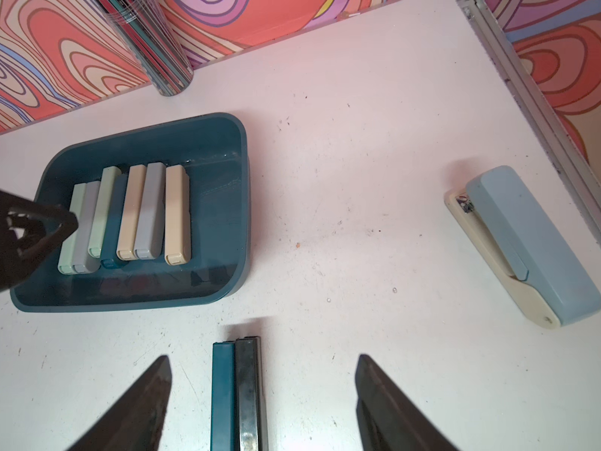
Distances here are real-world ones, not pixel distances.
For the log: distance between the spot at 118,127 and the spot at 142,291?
32.6 cm

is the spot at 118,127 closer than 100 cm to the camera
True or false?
true

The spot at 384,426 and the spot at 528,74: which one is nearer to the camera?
The spot at 384,426 is closer to the camera.

